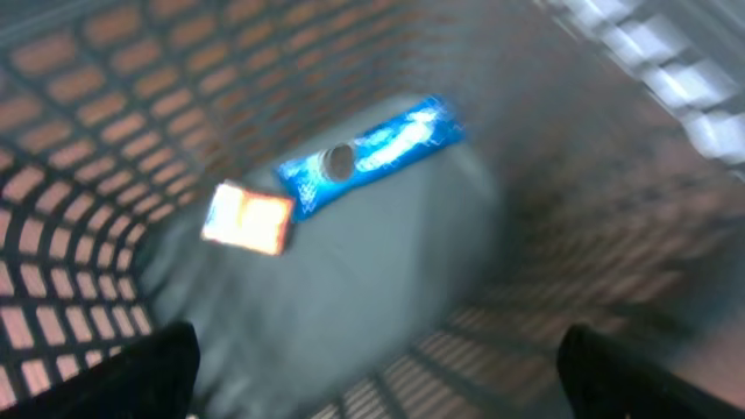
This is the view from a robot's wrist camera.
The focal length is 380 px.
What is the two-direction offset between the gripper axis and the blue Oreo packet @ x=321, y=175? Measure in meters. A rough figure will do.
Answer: left 0.05 and down 0.06
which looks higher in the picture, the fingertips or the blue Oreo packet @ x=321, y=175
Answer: the blue Oreo packet @ x=321, y=175
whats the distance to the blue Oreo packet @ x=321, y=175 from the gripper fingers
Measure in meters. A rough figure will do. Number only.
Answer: 0.30
